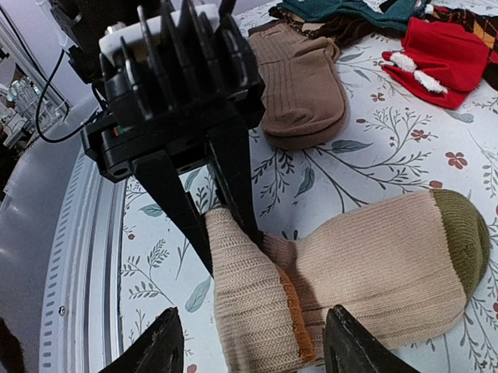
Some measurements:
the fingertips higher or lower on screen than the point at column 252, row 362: higher
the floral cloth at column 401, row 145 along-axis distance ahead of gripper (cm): 10.6
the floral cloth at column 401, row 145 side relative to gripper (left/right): right
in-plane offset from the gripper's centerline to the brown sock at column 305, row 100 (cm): right 5.0 / up 5.9
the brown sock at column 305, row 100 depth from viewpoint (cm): 22.9
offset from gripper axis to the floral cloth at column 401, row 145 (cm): right 11.2 / up 3.9
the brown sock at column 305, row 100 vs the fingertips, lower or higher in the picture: higher
